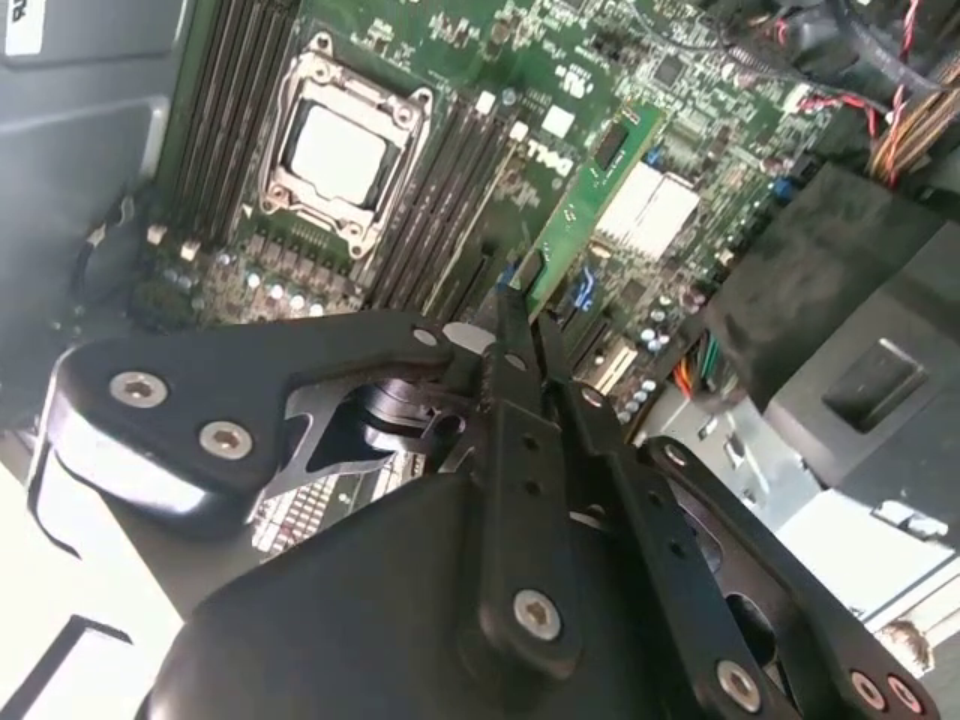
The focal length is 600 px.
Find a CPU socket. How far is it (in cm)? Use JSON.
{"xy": [345, 149], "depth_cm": 31.4}
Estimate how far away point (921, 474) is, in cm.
21.8
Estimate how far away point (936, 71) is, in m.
0.215
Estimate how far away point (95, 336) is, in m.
0.325
